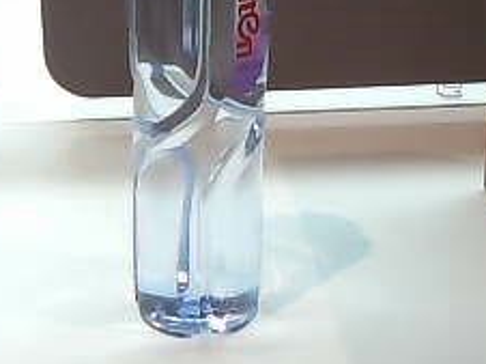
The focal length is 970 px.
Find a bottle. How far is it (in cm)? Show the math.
Location: (201, 85)
Edges: (134, 80), (265, 80)
Span in the image = 265 − 134 = 131 px
True span ≈ 5.8 cm
Distance from the camera = focal length × true span / span in the image = 970 × 5.8 / 131 = 42.9 cm
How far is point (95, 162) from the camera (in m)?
0.66
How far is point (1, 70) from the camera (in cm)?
85.4
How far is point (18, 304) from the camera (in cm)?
49.5
